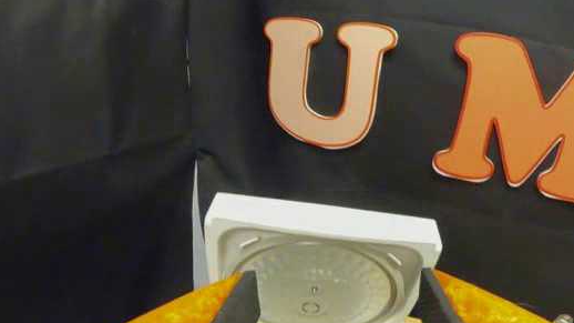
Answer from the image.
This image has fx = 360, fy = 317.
What's the distance from my viewpoint to the spot at pixel x=539, y=260, in cm?
About 54.2 cm.
What's the distance from my viewpoint to the spot at pixel x=47, y=82, in cm?
About 54.7 cm.
What's the distance from my viewpoint to the spot at pixel x=276, y=170, in cm?
About 89.9 cm.
What's the distance from my viewpoint to the spot at pixel x=515, y=100, in cm?
About 51.1 cm.
What's the distance from my viewpoint to the spot at pixel x=111, y=39, in cm?
About 67.1 cm.
